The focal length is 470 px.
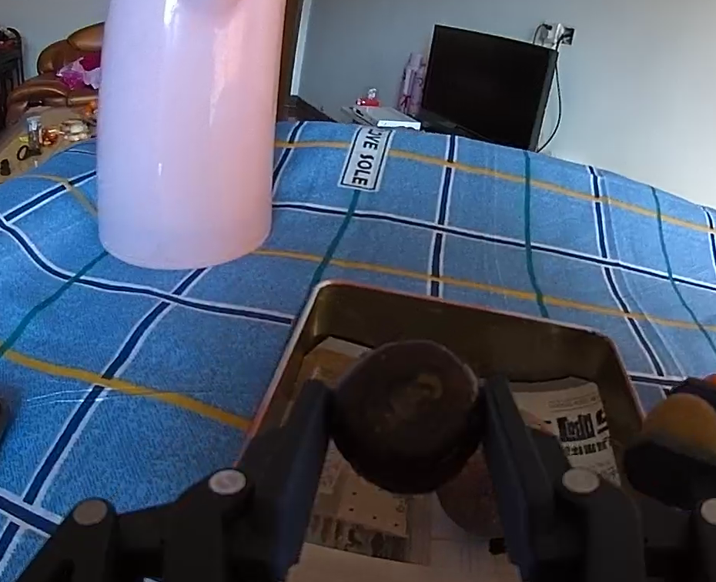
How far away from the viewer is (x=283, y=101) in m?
4.25

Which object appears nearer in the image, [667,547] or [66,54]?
[667,547]

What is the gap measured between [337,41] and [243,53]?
3.60 metres

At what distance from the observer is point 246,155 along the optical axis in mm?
301

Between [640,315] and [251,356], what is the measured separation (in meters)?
0.29

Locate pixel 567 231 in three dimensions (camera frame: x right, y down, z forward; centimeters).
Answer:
(19.3, -5.5, 40.3)

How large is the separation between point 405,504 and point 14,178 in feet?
1.24

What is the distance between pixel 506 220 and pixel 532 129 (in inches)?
52.99

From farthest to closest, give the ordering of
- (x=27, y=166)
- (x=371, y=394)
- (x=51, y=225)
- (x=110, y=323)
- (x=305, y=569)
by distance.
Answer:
(x=27, y=166), (x=51, y=225), (x=110, y=323), (x=305, y=569), (x=371, y=394)

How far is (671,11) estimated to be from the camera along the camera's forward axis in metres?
1.06

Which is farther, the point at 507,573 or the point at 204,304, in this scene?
the point at 204,304

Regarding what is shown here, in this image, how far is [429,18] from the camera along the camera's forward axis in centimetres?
225.0

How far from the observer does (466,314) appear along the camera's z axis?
0.22 metres

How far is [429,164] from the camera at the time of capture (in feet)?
1.40

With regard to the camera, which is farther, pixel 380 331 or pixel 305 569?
pixel 380 331

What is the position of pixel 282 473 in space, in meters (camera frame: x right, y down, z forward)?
(-0.015, 0.034, 0.084)

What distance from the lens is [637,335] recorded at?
0.976ft

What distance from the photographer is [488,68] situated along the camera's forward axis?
1687 mm

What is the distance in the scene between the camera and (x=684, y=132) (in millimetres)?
1147

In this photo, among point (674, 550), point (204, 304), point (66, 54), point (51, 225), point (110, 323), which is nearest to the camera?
point (674, 550)

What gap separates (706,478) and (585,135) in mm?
1729

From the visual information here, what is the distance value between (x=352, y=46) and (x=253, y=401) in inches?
135.18

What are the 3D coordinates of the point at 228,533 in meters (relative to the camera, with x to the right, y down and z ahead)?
(-0.022, 0.040, 0.070)
